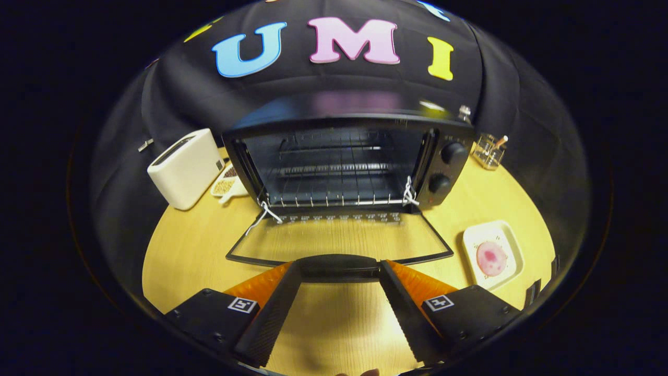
[request] closer one? the spot at pixel [366, 71] / the spot at pixel [385, 102]
Tell me briefly.
[reply] Closer: the spot at pixel [385, 102]
[request] From the camera, how far is the spot at pixel [421, 186] (centimeters)? Tell me briefly.
[reply] Somewhere near 24.9 centimeters.
[request] Given 10 centimeters, is the spot at pixel [376, 289] nearer the camera than that?
[reply] no
[request] What's the depth of the spot at pixel [420, 220] in this frame (centimeters)? Tell me briefly.
[reply] Close to 28.7 centimeters.
